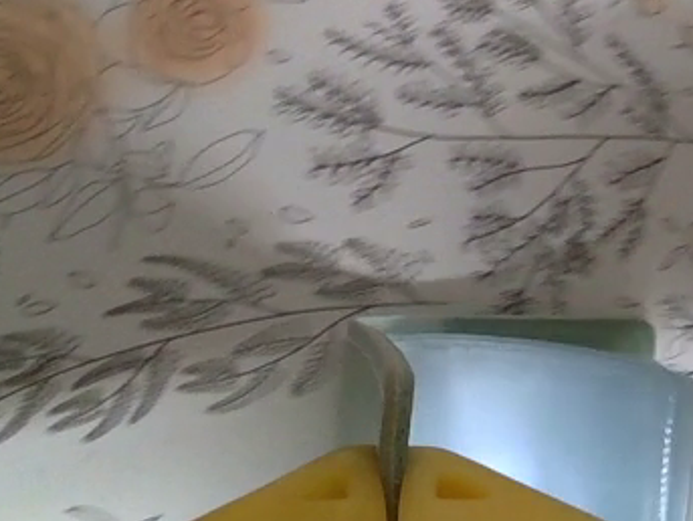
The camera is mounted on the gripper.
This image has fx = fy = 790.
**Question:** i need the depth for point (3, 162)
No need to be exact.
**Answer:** Estimated at 17cm.

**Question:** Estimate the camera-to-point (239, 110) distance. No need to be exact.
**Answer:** It's about 18cm away.

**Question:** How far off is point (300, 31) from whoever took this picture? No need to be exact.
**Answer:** About 18cm.

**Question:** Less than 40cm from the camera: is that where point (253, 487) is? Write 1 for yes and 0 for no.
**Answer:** 1

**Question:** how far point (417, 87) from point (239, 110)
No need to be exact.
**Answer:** That's roughly 4cm.

